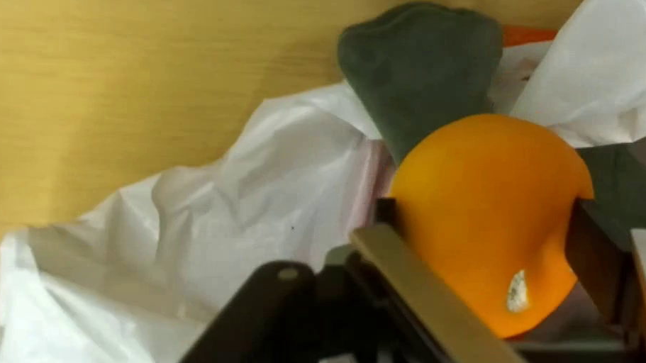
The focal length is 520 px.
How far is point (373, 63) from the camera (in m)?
0.226
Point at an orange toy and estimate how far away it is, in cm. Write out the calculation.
Position in the image: (493, 176)
Endpoints: (430, 135), (574, 282)
Size in the image = √((574 − 430)² + (282 − 135)²) = 206 px
Actual size ≈ 6.3 cm
Depth = focal length × actual size / size in the image = 520 × 6.3 / 206 = 15.9 cm
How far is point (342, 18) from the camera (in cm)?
27.2
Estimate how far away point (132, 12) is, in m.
0.265
